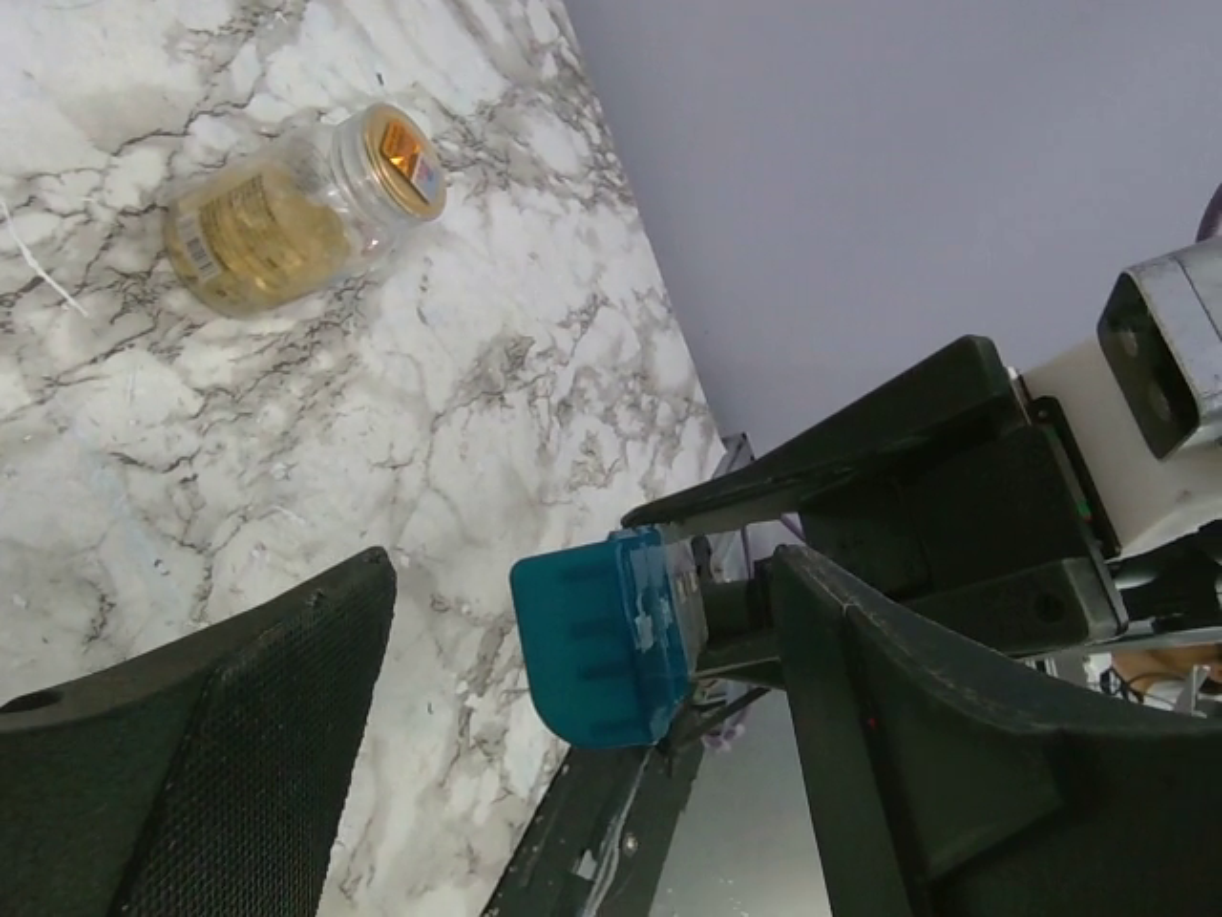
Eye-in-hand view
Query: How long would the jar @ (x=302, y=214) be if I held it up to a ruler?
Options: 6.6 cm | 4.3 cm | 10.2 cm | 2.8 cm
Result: 10.2 cm
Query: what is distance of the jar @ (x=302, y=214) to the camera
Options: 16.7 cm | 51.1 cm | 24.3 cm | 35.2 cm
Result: 24.3 cm
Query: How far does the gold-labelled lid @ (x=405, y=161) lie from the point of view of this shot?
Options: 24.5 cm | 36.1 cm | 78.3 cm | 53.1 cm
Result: 24.5 cm
